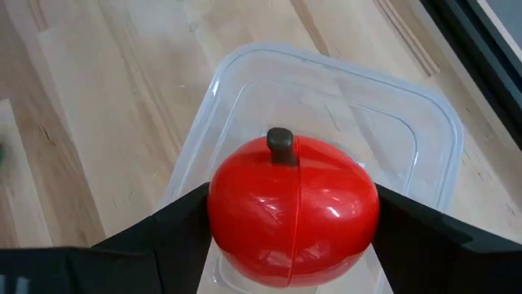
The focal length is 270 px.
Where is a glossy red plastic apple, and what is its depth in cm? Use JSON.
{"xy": [294, 199], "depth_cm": 7.7}
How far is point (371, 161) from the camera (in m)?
0.204
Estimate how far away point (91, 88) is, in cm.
23.1
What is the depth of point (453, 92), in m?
0.207
